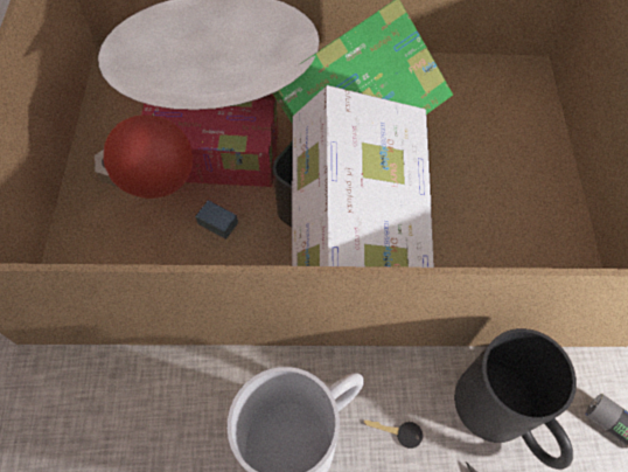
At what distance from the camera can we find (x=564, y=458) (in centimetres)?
44.9

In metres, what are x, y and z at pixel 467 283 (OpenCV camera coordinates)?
(0.116, 0.036, 0.433)

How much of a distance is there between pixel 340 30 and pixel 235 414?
0.49 m

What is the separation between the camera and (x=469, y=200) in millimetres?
647

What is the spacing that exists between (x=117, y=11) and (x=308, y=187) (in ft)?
1.29

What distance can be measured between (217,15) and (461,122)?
0.31 metres

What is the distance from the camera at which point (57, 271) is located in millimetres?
419

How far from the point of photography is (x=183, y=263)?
0.61 metres

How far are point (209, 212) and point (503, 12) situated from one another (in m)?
0.43

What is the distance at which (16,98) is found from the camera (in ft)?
1.81

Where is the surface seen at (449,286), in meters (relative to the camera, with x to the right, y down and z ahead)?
(0.104, 0.039, 0.439)

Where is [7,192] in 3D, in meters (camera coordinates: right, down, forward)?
(-0.280, -0.040, 0.538)

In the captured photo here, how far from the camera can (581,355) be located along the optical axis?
0.57 m

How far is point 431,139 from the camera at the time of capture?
687 millimetres

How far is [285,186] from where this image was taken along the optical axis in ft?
1.84

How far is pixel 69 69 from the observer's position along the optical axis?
2.196 feet

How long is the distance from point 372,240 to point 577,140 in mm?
353

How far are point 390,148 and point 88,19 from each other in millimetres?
450
